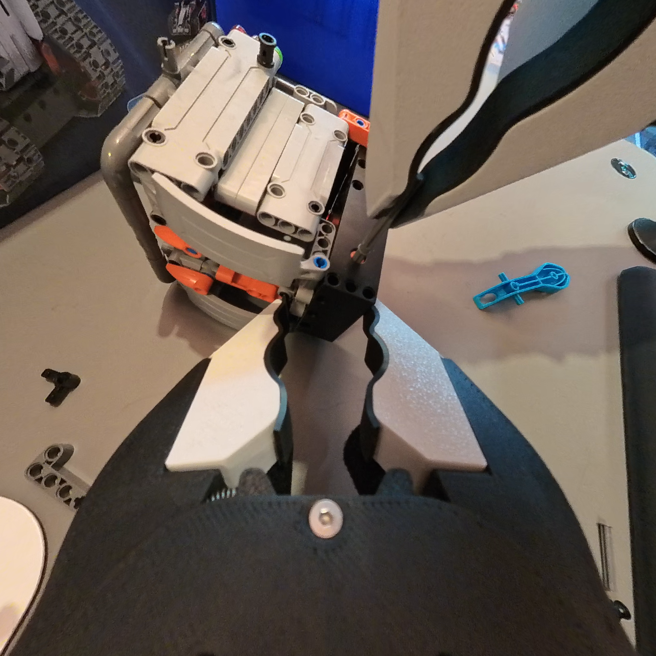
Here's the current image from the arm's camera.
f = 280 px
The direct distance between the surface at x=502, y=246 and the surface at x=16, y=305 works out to 0.345 m.
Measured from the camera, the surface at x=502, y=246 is 0.247 m away.
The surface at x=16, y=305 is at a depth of 0.149 m.
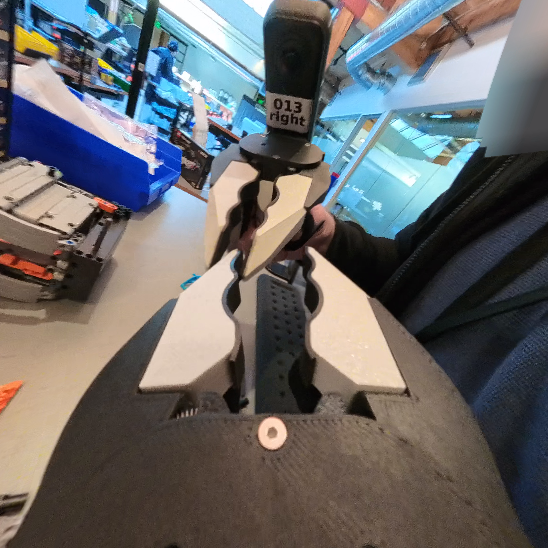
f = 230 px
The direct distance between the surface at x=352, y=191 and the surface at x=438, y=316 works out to 4.345 m.
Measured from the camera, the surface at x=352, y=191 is 4.132 m away.
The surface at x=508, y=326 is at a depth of 0.191 m.
